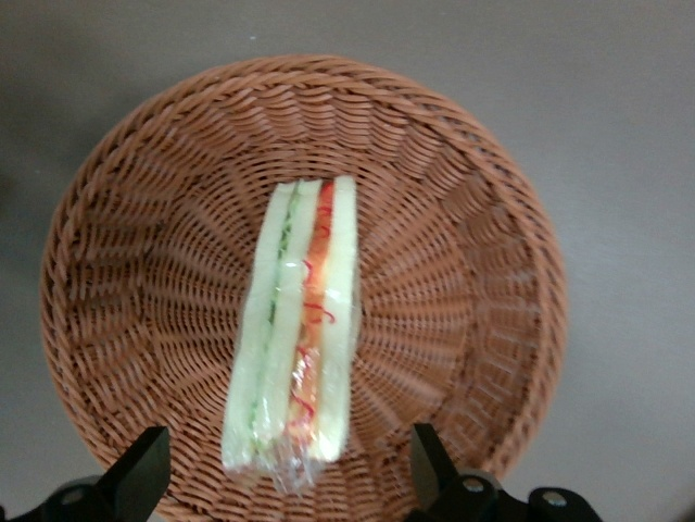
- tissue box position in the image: not in frame
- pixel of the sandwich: x=299, y=327
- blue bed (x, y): not visible
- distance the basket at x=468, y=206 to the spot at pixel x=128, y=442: 25.1 cm
